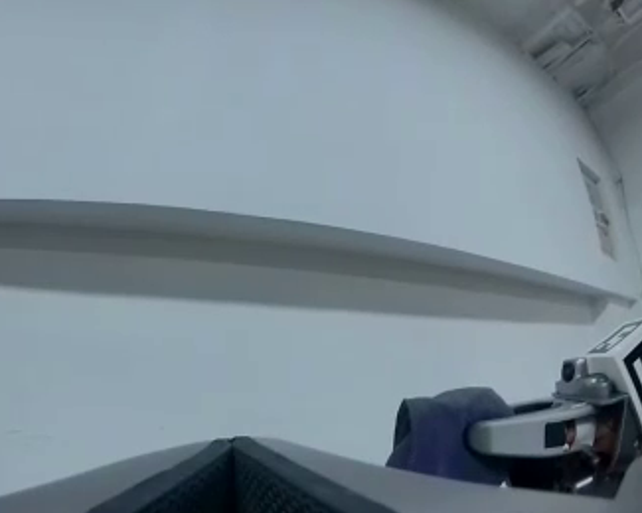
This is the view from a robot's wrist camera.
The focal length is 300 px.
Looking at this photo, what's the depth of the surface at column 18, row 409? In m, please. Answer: That's 0.367 meters.
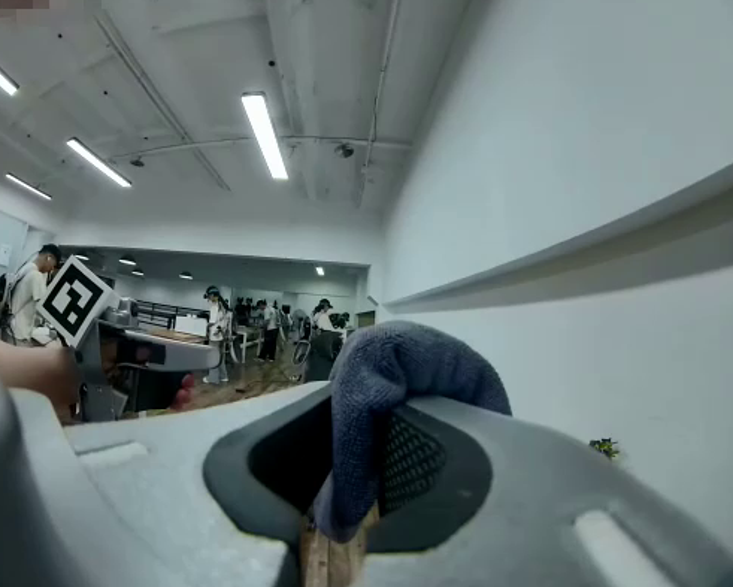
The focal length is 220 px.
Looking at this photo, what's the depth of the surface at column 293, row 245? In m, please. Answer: That's 3.361 meters.
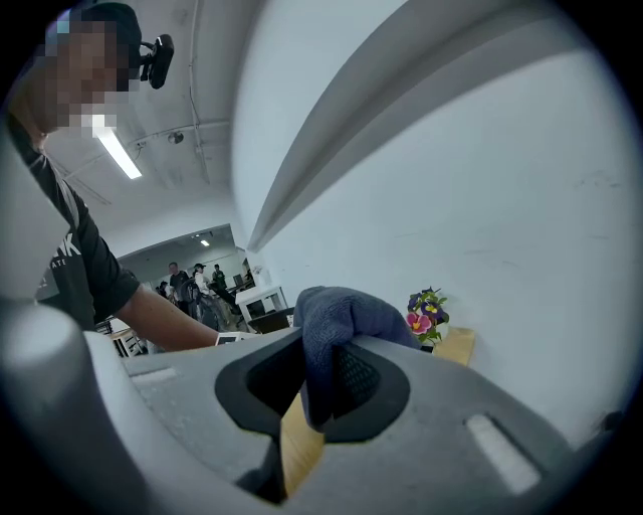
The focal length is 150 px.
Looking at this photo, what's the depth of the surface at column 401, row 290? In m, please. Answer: That's 0.488 meters.
